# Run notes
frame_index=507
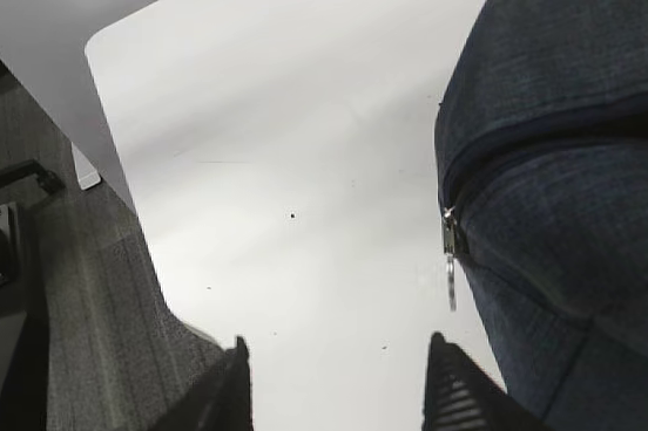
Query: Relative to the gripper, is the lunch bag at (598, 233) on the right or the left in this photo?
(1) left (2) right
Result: 2
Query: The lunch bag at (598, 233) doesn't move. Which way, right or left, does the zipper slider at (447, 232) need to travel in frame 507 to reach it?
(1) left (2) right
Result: 2
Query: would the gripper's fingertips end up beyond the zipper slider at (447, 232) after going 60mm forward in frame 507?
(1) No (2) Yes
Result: 1
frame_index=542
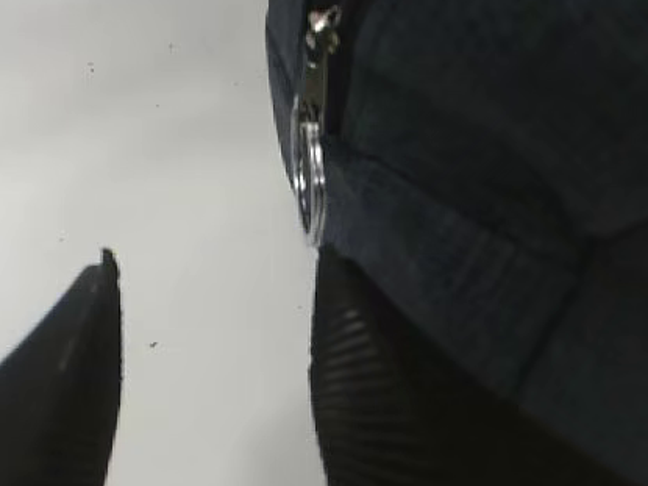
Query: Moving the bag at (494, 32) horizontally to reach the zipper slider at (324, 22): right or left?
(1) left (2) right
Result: 1
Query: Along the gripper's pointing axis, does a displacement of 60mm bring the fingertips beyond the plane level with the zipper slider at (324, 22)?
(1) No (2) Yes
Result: 2
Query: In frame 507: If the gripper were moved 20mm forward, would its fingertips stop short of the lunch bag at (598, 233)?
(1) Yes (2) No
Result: 1
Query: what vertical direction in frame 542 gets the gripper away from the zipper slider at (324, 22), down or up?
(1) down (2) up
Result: 1
